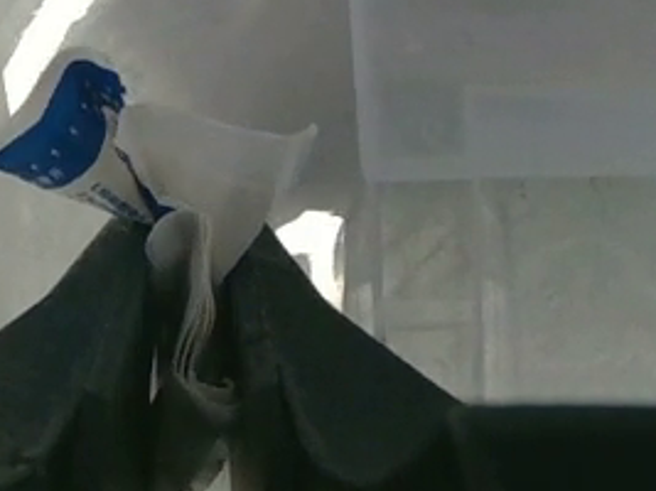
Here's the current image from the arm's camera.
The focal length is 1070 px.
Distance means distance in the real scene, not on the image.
The Euclidean distance from the spot at pixel (635, 472) to the spot at pixel (499, 69) measures 11.9 cm.
From the spot at pixel (178, 28) to the spot at pixel (175, 300) it is 4.3 cm.
The Euclidean distance from the spot at pixel (11, 335) to the spot at pixel (642, 182) measures 9.6 cm.
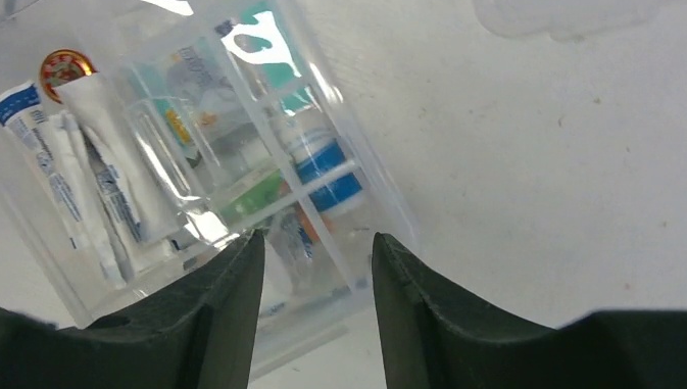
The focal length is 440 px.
The Euclidean distance from the spot at pixel (594, 294) to the spot at pixel (67, 174) measures 36.0 cm.
From the spot at pixel (57, 196) to the spot at pixel (31, 173) it is 2.3 cm.
The Euclidean distance from the spot at pixel (413, 64) to the spot at pixel (680, 83) measures 19.2 cm.
